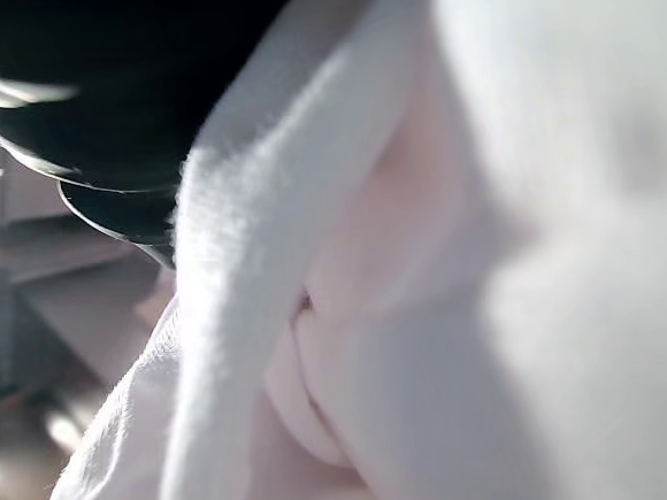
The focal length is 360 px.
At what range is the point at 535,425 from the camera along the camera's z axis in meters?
0.064

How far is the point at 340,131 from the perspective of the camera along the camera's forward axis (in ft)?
0.163

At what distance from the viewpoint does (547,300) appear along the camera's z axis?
2.51 inches

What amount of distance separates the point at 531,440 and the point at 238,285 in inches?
2.27

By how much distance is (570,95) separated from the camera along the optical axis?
50 mm

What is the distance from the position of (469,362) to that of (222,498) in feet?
0.157

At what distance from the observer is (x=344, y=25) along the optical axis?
4.8cm

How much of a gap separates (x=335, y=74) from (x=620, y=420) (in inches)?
2.81

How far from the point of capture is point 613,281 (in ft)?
0.204

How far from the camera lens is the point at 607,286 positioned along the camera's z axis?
0.062 metres

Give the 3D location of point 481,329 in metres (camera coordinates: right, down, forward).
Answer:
(0.026, 0.014, 0.064)

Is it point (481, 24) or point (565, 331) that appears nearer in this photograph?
point (481, 24)

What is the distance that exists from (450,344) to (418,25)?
4.9cm

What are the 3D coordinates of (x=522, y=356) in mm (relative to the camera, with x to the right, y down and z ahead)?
(33, 19, 64)

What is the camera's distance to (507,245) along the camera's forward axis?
62 millimetres

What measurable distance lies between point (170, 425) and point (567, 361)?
0.074 metres

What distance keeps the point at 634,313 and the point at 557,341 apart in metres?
0.013

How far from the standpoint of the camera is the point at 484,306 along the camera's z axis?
0.207ft

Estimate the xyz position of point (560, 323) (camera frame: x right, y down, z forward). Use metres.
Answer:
(0.039, 0.013, 0.063)
